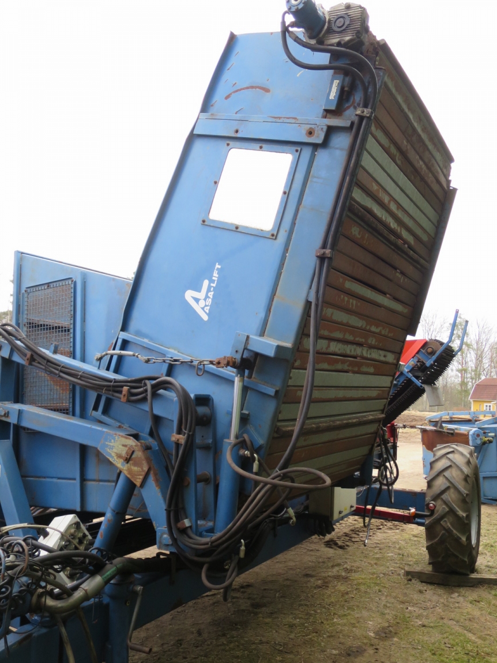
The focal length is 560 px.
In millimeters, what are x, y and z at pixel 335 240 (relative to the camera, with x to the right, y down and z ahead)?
(454, -472, 2893)

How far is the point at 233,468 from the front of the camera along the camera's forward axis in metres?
2.70

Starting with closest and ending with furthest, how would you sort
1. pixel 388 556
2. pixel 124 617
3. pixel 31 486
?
pixel 124 617 < pixel 31 486 < pixel 388 556

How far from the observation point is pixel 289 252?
2.93 meters

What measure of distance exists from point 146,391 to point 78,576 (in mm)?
990

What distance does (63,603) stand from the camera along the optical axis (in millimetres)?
2479

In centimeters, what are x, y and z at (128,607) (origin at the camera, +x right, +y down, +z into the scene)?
(-62, 142, 290)

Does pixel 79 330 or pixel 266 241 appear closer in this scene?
pixel 266 241

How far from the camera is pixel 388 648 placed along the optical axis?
3861 mm

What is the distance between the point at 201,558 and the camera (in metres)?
2.81

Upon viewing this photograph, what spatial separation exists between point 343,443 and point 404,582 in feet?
6.02

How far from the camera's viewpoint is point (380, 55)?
2.96 m

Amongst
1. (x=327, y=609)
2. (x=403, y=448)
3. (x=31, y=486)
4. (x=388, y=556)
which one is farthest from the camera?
(x=403, y=448)

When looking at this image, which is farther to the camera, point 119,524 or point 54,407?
point 54,407

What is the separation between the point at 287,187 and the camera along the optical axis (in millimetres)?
3003

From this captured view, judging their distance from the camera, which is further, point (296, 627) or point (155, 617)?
point (296, 627)

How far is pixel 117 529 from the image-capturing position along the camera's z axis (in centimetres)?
303

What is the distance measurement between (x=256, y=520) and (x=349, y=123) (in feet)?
6.88

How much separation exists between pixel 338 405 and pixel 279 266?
1344mm

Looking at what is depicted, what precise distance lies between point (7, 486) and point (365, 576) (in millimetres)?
3504

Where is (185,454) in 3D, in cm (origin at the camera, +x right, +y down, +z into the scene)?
(-31, 61, 275)

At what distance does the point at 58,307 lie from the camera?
12.3ft

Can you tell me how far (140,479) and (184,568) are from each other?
85 centimetres
